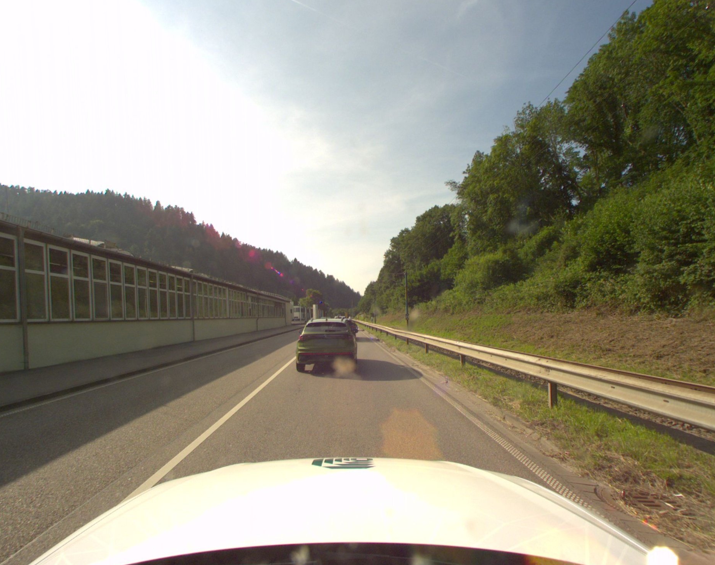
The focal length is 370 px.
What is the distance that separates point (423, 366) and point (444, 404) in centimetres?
479

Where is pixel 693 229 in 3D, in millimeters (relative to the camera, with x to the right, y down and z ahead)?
(14275, -2154, 17081)

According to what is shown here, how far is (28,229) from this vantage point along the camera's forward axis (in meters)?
10.4

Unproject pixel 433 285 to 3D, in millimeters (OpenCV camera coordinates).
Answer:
(14325, 741, 73114)

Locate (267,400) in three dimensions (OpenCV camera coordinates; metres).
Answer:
(-1.71, 2.18, 6.71)

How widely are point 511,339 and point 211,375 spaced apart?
19560 mm

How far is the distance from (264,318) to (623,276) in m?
33.7

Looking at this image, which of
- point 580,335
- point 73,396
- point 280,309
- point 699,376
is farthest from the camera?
point 280,309

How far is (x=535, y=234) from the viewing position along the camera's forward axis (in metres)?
54.1

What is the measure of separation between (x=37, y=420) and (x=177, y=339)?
15258mm

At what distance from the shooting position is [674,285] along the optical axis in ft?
62.1

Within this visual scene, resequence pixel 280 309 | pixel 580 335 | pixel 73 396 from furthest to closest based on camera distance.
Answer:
1. pixel 280 309
2. pixel 580 335
3. pixel 73 396

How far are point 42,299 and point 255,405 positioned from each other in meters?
9.28

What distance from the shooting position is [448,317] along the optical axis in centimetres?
4771

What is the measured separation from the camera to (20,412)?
19.1 feet

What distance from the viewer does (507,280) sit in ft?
133

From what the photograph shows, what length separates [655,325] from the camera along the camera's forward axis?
16428 mm

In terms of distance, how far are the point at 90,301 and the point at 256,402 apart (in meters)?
10.2

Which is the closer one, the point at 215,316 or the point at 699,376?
the point at 699,376

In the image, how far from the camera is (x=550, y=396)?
5560mm

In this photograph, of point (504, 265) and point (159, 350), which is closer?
point (159, 350)

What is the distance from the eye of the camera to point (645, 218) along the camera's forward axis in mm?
18940

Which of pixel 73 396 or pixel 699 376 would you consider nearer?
pixel 73 396
